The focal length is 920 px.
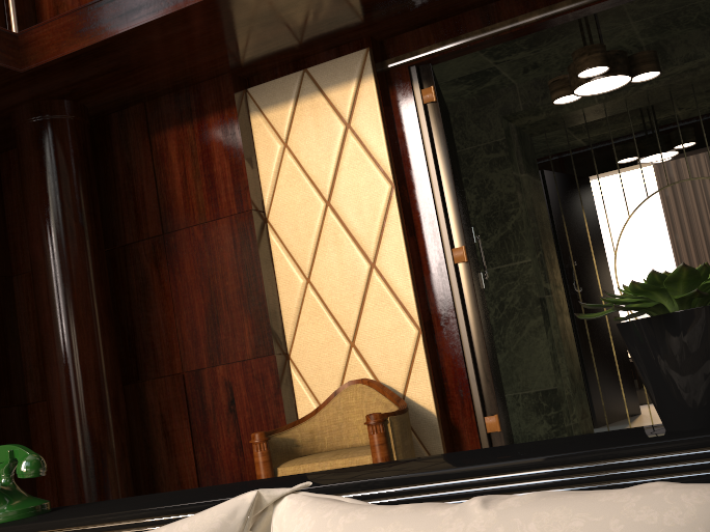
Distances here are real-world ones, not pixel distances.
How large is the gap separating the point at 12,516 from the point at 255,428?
220cm

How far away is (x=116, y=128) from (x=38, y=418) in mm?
1386

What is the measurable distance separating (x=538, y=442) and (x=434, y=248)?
2396 mm

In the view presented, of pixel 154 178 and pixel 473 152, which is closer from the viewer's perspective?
pixel 154 178

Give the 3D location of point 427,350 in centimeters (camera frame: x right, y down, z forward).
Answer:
(28, 33, 361)

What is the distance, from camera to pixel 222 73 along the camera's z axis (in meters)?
3.91

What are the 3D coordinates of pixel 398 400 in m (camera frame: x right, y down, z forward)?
(0.16, 0.50, 3.43)

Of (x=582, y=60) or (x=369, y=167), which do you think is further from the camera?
(x=582, y=60)

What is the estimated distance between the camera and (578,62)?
399 centimetres

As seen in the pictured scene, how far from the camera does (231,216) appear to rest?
386 centimetres

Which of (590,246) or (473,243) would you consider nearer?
(473,243)

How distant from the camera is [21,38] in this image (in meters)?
3.55

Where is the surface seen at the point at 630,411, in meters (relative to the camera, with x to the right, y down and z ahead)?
(1.51, 0.80, 5.09)

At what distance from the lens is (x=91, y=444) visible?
3.68 m

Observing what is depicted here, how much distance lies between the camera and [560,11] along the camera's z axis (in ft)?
11.6

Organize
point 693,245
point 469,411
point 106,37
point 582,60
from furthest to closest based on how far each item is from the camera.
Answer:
point 693,245 > point 582,60 > point 469,411 > point 106,37

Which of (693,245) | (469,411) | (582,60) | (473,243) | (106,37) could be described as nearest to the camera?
(106,37)

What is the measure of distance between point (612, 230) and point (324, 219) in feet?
6.86

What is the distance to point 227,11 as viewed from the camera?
3.32 m

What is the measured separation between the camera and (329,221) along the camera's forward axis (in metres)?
3.77

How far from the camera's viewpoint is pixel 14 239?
14.4 ft

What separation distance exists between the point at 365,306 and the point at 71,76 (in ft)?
4.91

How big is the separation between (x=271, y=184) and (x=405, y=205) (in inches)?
23.4
